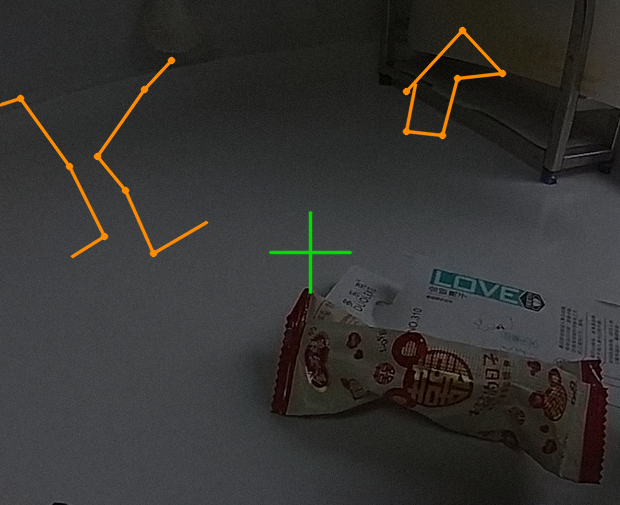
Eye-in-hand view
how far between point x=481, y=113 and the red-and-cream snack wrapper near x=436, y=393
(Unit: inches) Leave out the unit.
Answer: 11.6
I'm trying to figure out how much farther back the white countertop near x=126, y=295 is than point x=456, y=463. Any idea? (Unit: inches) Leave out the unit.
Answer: 2.8
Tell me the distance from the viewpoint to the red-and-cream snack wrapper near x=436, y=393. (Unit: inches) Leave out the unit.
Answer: 6.4
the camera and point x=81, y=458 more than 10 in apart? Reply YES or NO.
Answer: NO
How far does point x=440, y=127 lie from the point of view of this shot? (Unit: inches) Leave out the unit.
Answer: 16.5
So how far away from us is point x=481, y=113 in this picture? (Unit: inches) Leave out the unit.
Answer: 15.6
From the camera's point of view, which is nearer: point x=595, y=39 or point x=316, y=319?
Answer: point x=316, y=319
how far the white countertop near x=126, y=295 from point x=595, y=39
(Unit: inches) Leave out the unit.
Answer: 12.2
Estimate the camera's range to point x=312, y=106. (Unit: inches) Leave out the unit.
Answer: 17.5
